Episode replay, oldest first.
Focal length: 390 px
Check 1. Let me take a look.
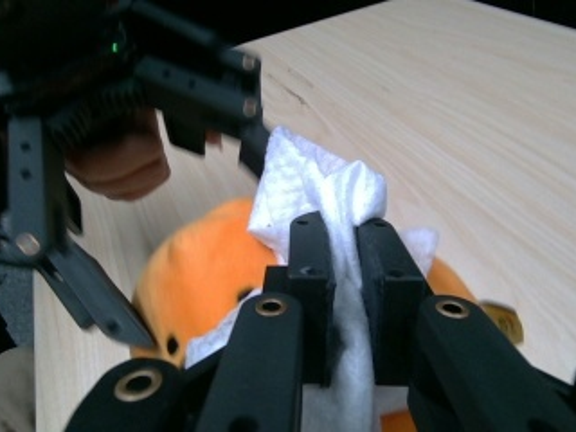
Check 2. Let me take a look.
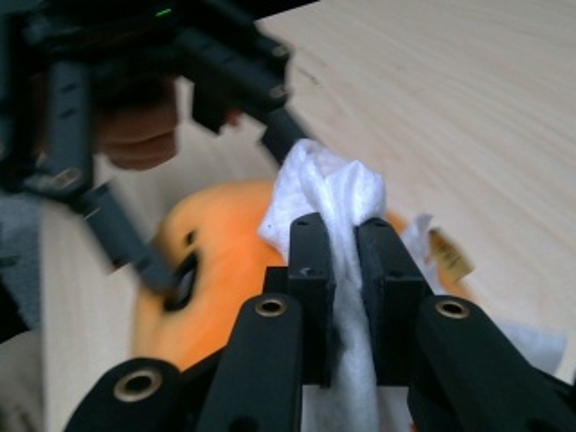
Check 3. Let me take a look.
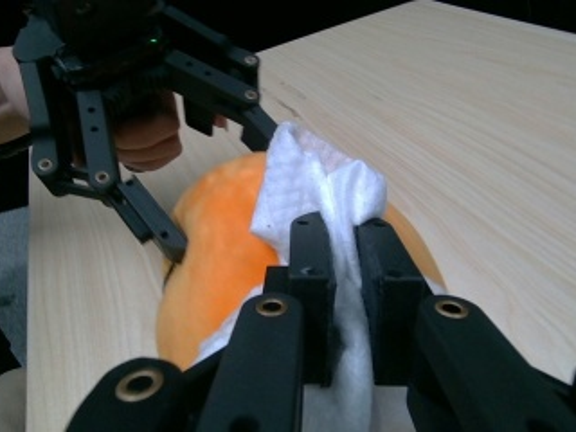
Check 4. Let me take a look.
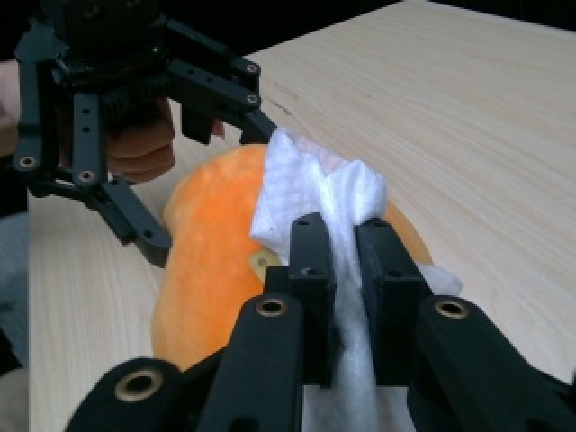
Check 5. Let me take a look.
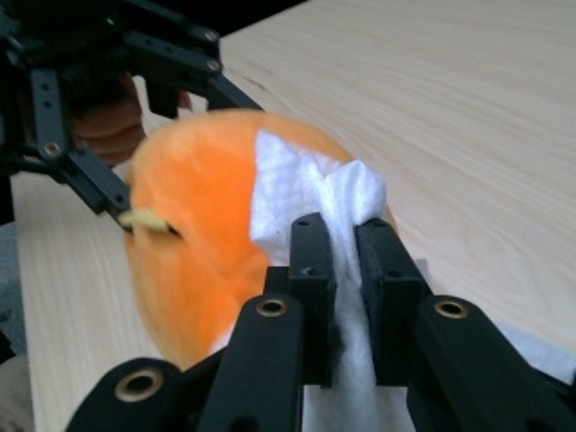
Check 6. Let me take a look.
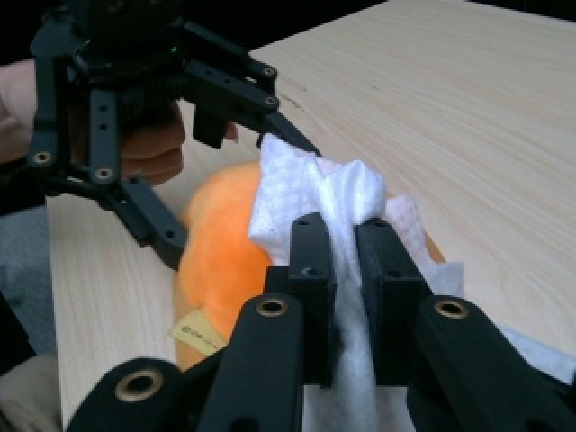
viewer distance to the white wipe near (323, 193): 4.4 in
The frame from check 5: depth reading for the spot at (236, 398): 2.0 in
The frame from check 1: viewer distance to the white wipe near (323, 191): 4.4 in
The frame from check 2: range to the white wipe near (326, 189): 4.4 in
